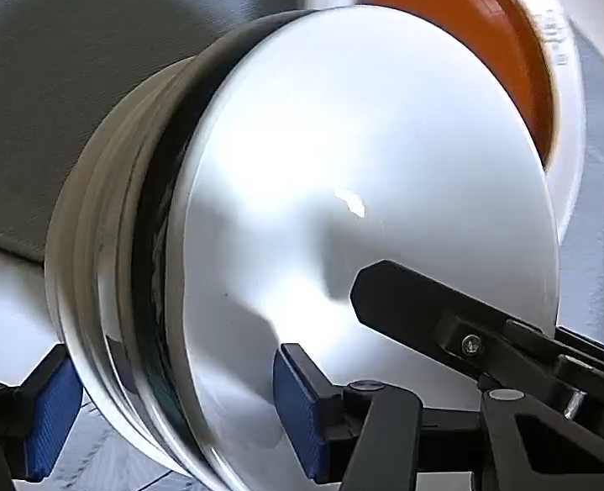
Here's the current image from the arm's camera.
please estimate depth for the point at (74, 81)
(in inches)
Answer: ~8.8 inches
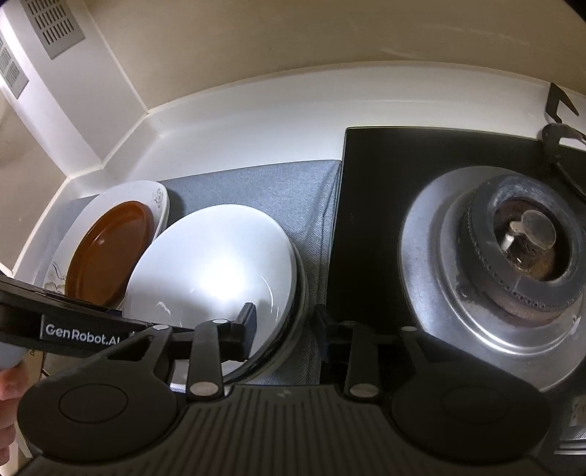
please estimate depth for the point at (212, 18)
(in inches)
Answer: ~10.4 inches
